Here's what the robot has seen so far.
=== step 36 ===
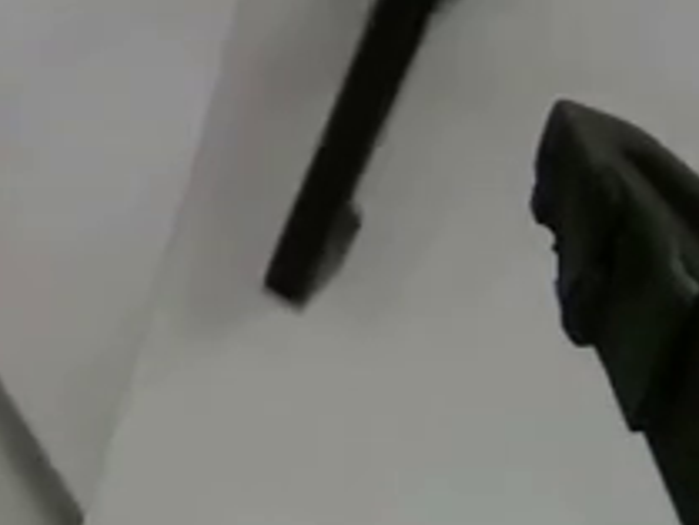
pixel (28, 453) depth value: 0.858 m
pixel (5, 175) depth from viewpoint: 0.670 m
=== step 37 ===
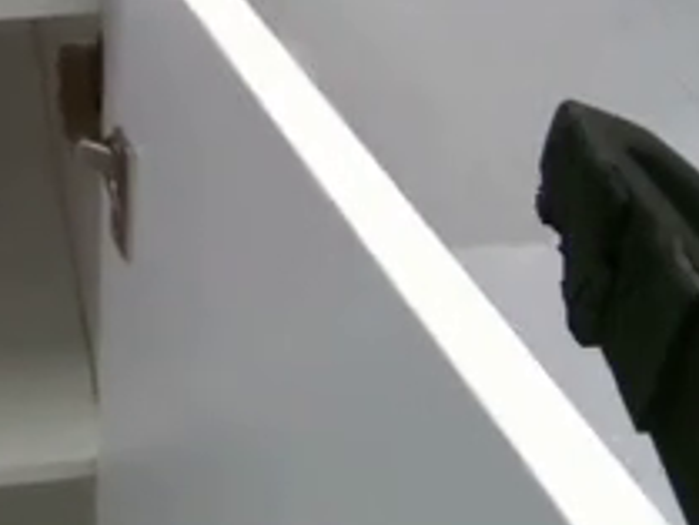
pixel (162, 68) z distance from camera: 0.326 m
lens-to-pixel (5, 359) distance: 0.618 m
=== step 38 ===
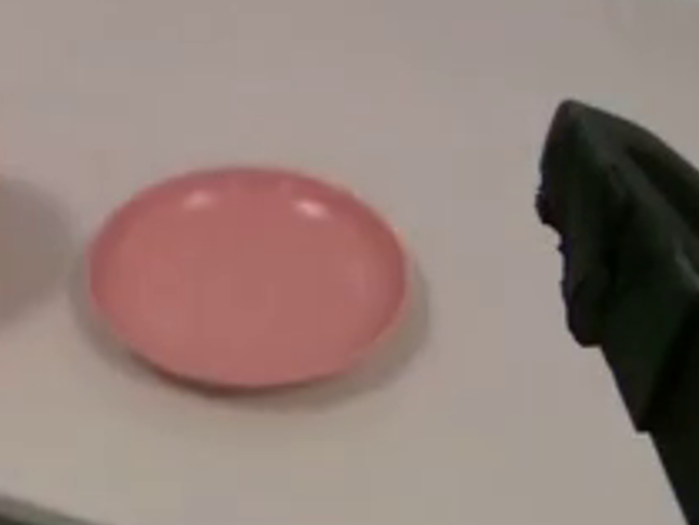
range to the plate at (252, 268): 0.610 m
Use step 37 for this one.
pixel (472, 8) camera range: 1.202 m
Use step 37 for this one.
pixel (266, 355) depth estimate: 0.306 m
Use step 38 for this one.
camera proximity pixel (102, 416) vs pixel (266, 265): pixel (102, 416)
